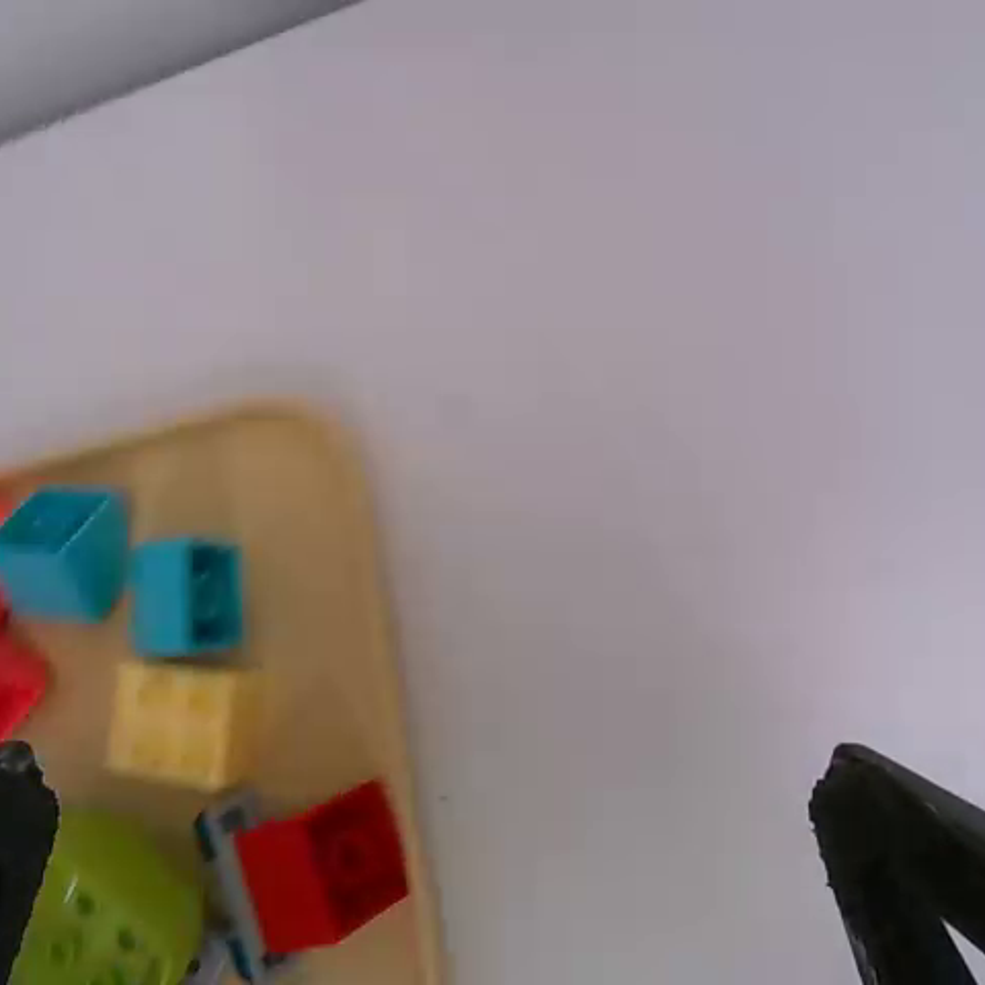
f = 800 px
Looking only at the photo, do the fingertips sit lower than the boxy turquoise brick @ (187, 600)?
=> yes
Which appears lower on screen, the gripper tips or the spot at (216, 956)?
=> the spot at (216, 956)
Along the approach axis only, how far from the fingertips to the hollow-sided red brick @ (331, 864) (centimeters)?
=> 7.1 cm
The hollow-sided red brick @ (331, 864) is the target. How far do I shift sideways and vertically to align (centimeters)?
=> 2.4 cm left, 9.9 cm down
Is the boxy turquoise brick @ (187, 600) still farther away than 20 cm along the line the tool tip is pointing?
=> no
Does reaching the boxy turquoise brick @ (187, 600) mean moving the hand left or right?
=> left
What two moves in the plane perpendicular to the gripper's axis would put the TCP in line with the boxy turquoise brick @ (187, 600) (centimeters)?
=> 6.6 cm left, 5.0 cm down
